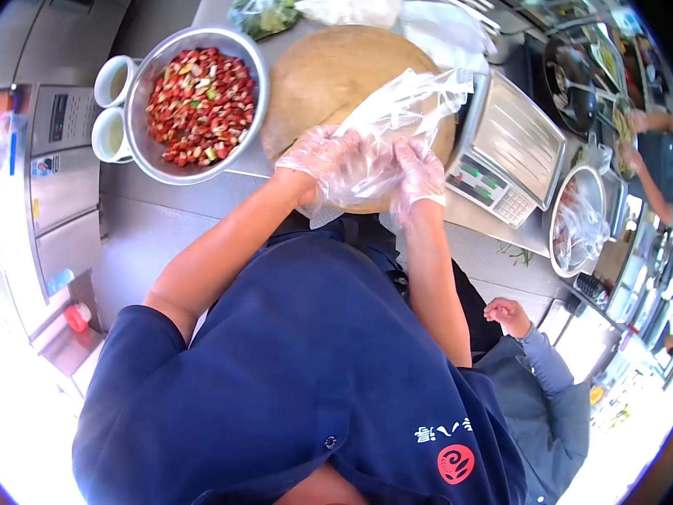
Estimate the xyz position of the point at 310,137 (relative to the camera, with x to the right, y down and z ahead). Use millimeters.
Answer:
(-31, -143, 302)

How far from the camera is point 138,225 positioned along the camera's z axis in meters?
1.399

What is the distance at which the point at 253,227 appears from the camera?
0.312 metres

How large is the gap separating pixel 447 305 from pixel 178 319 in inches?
14.34

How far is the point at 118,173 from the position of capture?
1.212 metres

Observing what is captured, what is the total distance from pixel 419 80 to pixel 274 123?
32.0cm

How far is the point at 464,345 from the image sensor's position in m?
0.340

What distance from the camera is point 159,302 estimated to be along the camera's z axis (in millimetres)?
280

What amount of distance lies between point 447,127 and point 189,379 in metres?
0.588

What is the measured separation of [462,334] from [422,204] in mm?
203

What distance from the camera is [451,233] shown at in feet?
4.705

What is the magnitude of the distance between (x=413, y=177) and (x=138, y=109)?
26.29 inches

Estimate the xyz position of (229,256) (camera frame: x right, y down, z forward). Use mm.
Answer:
(-134, 6, 309)

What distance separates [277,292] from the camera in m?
0.281

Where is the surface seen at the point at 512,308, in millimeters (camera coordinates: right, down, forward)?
(435, 138, 519)

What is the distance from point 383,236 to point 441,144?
0.252m

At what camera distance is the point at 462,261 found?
4.977 feet

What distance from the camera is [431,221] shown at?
1.051 feet
